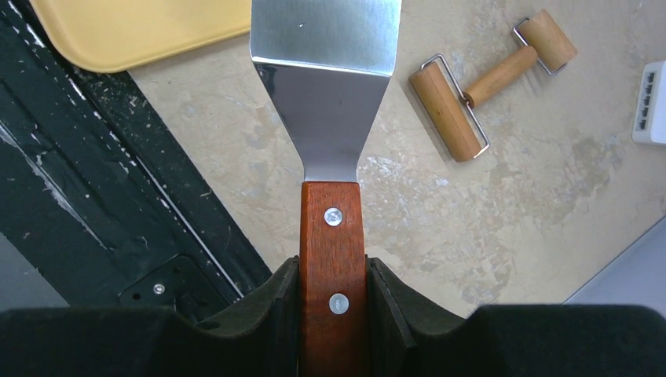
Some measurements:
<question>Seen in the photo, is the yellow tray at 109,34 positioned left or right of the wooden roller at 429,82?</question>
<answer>Left</answer>
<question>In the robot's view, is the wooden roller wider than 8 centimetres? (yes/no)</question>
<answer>No</answer>
